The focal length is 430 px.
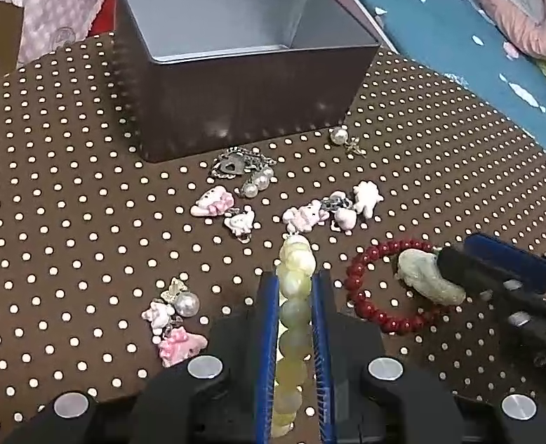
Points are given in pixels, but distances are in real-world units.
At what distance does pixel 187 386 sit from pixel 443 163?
0.910 feet

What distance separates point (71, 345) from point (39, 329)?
17 mm

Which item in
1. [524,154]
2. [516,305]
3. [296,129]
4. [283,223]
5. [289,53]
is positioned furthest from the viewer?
[524,154]

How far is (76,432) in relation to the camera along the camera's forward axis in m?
0.06

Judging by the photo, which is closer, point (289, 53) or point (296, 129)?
point (289, 53)

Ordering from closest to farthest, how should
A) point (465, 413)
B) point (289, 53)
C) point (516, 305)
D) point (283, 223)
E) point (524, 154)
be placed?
1. point (465, 413)
2. point (516, 305)
3. point (289, 53)
4. point (283, 223)
5. point (524, 154)

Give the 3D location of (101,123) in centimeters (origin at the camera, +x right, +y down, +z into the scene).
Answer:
(-10.4, -5.6, 24.1)

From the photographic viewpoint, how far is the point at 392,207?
0.856 feet

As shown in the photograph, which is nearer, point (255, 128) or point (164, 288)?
point (164, 288)

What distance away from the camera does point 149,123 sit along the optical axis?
0.21 m

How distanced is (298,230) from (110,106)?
139mm

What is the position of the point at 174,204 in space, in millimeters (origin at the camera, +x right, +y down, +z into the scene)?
(-52, -8, 224)

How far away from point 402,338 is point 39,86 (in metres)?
0.27

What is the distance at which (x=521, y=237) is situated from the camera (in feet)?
0.91

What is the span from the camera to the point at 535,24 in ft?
3.77

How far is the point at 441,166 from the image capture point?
0.975ft

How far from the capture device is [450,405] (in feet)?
0.21

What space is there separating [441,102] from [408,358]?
9.35 inches

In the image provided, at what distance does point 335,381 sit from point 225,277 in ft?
0.45

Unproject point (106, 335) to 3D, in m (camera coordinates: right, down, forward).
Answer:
(-0.073, 0.051, 0.176)

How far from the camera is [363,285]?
224 millimetres

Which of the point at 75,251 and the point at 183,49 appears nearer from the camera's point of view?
the point at 75,251

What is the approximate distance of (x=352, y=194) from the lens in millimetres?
259
